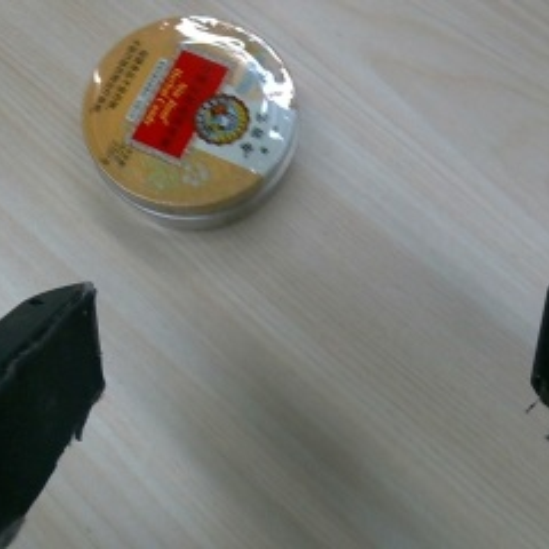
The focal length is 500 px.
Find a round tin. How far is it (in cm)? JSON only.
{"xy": [188, 113], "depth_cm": 16.3}
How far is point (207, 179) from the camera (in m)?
0.16
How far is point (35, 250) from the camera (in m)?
0.17
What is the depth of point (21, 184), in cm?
17.8
